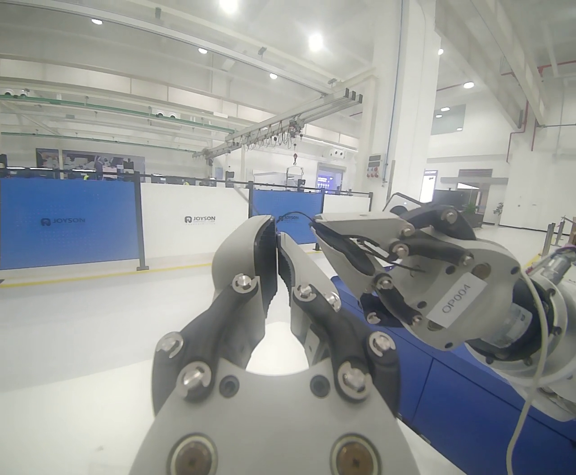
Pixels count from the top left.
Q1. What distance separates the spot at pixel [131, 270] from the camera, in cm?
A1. 258.9 centimetres

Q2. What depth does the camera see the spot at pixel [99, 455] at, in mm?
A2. 288 millimetres

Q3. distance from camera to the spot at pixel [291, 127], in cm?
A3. 522.0 centimetres

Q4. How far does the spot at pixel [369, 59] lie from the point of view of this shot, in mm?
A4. 4319 millimetres

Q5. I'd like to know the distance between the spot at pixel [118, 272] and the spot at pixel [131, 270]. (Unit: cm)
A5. 14.0 centimetres

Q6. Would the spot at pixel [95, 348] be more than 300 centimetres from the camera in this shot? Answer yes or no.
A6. no

